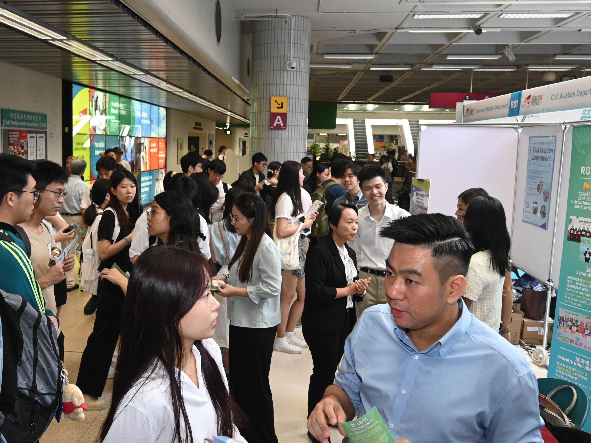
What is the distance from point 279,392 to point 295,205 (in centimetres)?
173

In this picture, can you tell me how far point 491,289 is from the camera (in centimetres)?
360

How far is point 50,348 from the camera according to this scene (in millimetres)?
2029

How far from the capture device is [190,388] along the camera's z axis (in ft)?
4.93

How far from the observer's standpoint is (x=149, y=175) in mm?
14939

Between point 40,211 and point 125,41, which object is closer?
point 40,211

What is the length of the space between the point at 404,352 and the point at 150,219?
202 cm

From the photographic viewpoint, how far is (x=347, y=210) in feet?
11.7

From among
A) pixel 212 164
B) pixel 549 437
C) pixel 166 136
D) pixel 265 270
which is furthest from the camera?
pixel 166 136

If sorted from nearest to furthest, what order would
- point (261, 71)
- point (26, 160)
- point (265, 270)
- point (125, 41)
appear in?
1. point (26, 160)
2. point (265, 270)
3. point (125, 41)
4. point (261, 71)

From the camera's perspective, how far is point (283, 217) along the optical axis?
4.84 m

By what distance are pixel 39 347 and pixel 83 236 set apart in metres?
3.09

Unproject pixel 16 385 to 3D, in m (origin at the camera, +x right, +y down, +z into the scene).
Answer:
(-1.00, 0.59, 1.83)

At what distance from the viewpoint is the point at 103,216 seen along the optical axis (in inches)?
160

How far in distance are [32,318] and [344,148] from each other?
88.8ft

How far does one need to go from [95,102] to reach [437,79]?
1280cm

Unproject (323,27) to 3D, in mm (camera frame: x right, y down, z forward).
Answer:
(528, -3868, 10801)

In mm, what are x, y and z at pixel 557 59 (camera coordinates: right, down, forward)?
(6700, -4230, 14936)

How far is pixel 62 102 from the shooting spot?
970 centimetres

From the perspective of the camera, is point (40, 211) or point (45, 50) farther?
point (45, 50)

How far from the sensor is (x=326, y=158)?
17.1 metres

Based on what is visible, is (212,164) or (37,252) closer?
(37,252)

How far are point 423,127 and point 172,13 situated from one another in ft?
10.5
